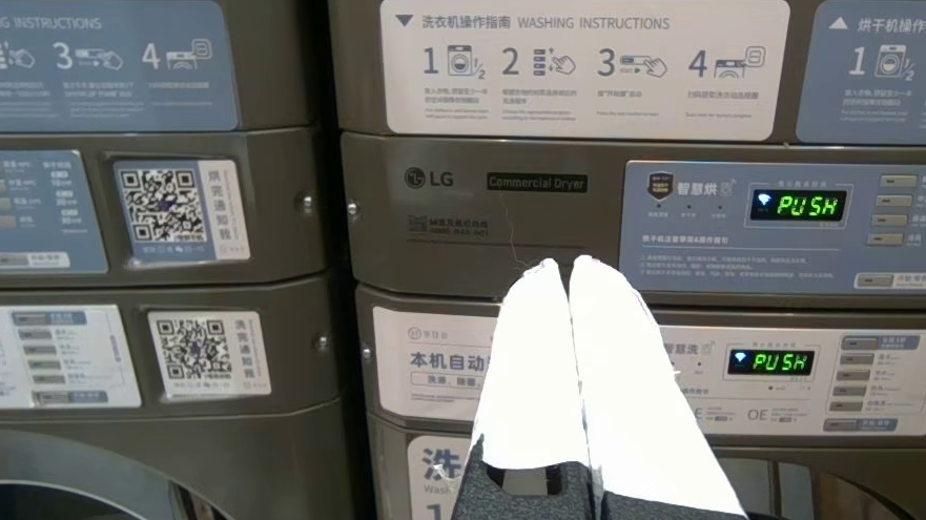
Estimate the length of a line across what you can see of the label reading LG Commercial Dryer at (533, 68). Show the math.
Actual size ~ 28.3 cm
Opposite edges: (383, 67), (780, 70)
Apparent size = sqrt((780 - 383)**2 + (70 - 67)**2) = 397 px
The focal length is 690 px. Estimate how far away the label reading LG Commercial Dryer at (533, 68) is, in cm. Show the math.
Depth = focal length * actual size / apparent size = 690 * 28.3 / 397 = 49.2 cm
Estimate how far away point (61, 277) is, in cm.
58.3
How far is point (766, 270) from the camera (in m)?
0.534
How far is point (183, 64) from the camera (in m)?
0.522
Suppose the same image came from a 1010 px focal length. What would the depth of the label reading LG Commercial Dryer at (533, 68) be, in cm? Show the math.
Depth = focal length * actual size / apparent size = 1010 * 28.3 / 397 = 72.0 cm
